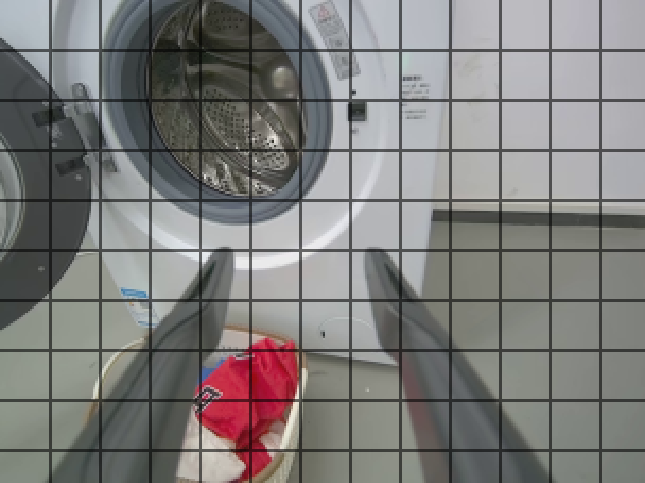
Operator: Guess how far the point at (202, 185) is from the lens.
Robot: 58cm
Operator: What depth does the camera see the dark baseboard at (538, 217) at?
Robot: 104cm
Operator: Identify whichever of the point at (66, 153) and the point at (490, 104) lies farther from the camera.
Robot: the point at (490, 104)
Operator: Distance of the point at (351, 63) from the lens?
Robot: 38cm
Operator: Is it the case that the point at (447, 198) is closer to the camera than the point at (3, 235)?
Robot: no
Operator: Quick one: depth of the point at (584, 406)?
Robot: 58cm
